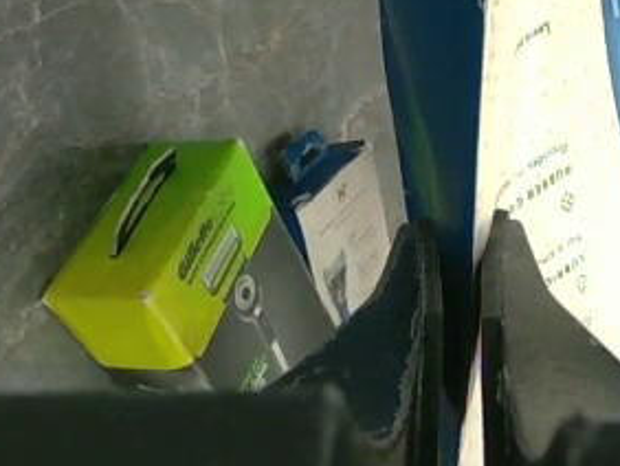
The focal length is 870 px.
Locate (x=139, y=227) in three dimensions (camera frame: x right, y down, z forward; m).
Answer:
(-0.071, -0.003, 0.392)

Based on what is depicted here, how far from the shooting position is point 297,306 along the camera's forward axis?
0.47 metres

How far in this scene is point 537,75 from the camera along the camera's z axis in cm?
14.1

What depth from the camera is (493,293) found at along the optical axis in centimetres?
10.6

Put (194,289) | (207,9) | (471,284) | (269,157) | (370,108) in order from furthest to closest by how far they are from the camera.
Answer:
(370,108)
(269,157)
(207,9)
(194,289)
(471,284)

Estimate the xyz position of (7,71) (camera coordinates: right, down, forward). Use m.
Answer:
(-0.120, -0.066, 0.369)

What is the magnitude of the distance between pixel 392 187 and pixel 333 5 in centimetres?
17.0

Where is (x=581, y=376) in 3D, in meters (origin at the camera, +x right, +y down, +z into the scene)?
(0.026, 0.014, 0.081)

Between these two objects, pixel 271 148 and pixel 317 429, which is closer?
pixel 317 429

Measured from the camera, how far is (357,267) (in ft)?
1.92

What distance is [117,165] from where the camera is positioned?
427 millimetres

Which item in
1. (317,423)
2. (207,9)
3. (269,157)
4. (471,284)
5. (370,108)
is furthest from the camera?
(370,108)

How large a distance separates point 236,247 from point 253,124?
13.0 cm

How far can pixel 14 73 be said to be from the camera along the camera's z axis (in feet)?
1.22

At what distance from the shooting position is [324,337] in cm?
50.2

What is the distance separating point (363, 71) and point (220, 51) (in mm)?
195

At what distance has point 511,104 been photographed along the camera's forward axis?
0.14 metres

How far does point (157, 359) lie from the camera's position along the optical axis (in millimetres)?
390

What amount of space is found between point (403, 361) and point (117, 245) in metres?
0.31

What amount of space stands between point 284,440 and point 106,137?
15.70 inches

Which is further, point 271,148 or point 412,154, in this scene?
point 271,148

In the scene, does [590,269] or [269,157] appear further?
[269,157]
